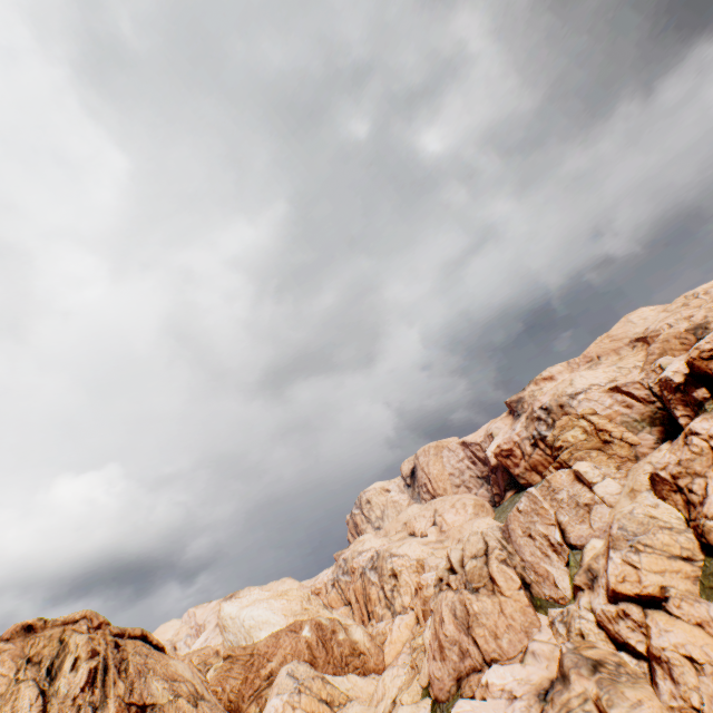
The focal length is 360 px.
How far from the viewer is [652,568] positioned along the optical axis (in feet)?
73.9

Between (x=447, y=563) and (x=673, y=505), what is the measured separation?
2143 cm

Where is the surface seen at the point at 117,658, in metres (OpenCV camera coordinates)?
(-24.34, 30.81, 36.31)

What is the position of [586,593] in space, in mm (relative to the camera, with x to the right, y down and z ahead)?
(17171, 17670, 26609)

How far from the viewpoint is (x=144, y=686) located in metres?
35.6

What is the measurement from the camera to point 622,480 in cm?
3084

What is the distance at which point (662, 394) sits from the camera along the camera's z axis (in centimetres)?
3052

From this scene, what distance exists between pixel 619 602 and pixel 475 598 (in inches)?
472

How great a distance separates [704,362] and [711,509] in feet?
35.2

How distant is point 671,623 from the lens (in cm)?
2070

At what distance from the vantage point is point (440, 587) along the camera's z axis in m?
36.4

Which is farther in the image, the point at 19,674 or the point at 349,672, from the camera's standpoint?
the point at 349,672

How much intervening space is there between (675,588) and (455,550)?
19.0m

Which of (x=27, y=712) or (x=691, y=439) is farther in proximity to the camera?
(x=27, y=712)

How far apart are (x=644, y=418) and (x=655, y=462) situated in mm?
5514

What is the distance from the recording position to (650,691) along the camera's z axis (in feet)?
63.6

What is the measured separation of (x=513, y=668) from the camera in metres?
25.6

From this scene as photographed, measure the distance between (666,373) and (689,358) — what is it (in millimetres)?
3027

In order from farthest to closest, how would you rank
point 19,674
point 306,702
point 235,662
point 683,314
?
1. point 683,314
2. point 235,662
3. point 306,702
4. point 19,674

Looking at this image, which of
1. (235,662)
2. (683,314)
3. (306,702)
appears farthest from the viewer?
(683,314)

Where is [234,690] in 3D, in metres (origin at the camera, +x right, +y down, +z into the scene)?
(-14.89, 40.71, 43.50)

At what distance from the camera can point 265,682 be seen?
44.2 m
